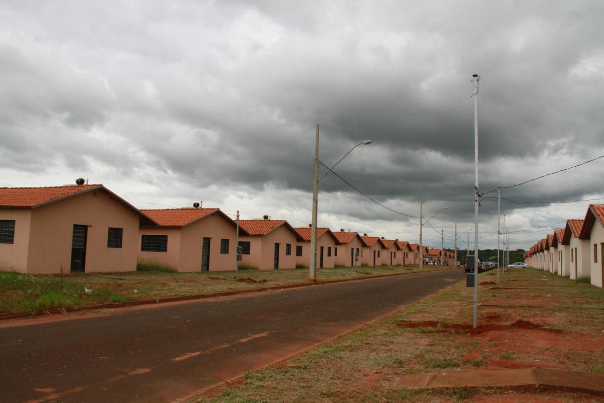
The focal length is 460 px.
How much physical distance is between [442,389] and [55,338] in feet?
23.5

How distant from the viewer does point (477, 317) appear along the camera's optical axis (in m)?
12.5

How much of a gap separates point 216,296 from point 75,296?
16.8 ft

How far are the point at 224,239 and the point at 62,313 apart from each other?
19.6 metres

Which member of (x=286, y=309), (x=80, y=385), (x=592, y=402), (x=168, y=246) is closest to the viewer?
(x=592, y=402)

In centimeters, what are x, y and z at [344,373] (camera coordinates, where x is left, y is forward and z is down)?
(-60, 654, 245)

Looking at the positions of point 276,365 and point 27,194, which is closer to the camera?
point 276,365

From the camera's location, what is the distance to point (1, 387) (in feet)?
18.9

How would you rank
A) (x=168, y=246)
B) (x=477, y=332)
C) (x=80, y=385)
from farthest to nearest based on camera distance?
(x=168, y=246) > (x=477, y=332) > (x=80, y=385)

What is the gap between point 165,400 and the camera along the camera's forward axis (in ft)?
18.1

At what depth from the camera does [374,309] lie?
587 inches

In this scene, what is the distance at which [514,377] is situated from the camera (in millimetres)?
5750

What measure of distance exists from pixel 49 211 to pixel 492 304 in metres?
18.2

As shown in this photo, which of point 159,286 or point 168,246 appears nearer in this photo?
point 159,286

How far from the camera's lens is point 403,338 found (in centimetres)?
928

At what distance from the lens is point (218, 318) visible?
11797mm

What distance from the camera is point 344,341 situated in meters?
8.94

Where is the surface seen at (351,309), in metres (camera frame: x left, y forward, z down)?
(-1.60, 14.74, 3.47)

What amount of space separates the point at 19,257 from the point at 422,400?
61.9 feet

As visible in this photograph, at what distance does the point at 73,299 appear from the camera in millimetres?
13000

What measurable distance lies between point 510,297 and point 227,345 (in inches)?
546

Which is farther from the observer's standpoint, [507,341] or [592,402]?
[507,341]

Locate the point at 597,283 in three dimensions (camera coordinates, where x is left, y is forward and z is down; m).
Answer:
(-15.40, 23.86, 4.26)
